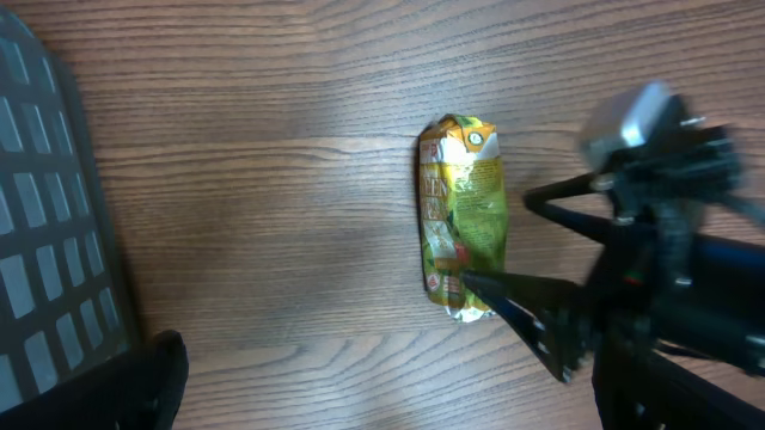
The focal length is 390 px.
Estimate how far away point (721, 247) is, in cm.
17.8
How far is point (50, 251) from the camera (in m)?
0.194
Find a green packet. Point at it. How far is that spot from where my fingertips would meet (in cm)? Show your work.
Where the fingertips would meet: pixel (380, 353), depth ≈ 9.5 cm
Green packet: pixel (463, 204), depth ≈ 25.8 cm
Forward = object depth − fingertip depth = 25.8 − 9.5 = 16.3 cm
Right of the fingertips ≈ 5.3 cm
Down from the fingertips ≈ -4.1 cm
Straight-line distance = √(forward² + right² + down²) = √(16.3² + 5.3² + (-4.1)²) = 17.6 cm
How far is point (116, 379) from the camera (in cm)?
7.3
